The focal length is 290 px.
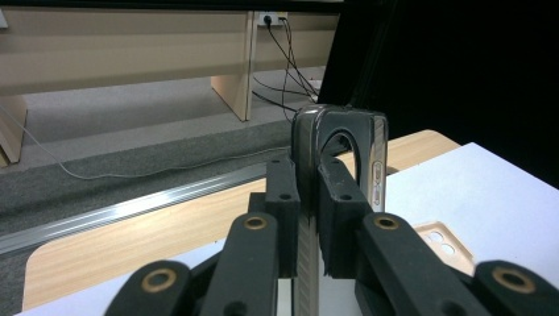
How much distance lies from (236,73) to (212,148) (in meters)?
0.46

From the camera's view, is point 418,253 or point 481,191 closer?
point 418,253

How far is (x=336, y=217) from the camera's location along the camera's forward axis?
79 mm

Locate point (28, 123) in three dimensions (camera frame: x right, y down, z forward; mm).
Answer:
(-1424, -198, 1610)

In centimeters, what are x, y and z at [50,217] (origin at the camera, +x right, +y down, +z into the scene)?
(-92.1, 24.2, 114.4)

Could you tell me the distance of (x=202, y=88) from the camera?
2.19 metres

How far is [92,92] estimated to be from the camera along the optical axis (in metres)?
1.96

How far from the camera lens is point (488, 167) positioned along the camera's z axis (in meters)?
0.56

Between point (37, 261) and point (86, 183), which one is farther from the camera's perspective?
point (86, 183)

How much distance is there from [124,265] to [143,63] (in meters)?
1.30

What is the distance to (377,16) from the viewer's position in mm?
1325

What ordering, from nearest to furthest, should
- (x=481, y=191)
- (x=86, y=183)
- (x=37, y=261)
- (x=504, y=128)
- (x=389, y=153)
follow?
1. (x=37, y=261)
2. (x=481, y=191)
3. (x=389, y=153)
4. (x=504, y=128)
5. (x=86, y=183)

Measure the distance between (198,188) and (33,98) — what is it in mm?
1383

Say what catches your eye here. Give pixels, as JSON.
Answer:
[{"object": "thin grey case", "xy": [343, 132]}]

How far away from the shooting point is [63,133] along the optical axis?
5.152 feet

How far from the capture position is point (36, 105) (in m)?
1.75

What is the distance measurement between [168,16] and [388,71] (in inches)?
42.64

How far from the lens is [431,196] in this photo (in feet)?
1.55
